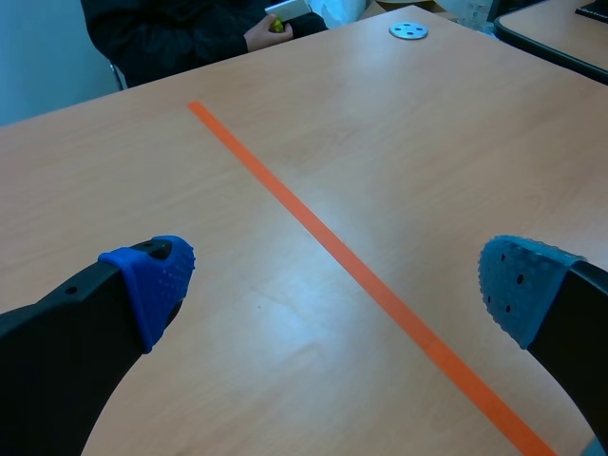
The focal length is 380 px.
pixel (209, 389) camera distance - 29.5 cm.
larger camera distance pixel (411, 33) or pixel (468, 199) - Pixel (411, 33).
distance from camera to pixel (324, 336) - 32.5 cm.
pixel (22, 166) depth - 45.0 cm.
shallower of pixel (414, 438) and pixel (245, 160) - Pixel (414, 438).
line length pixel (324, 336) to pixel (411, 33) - 64.8 cm.
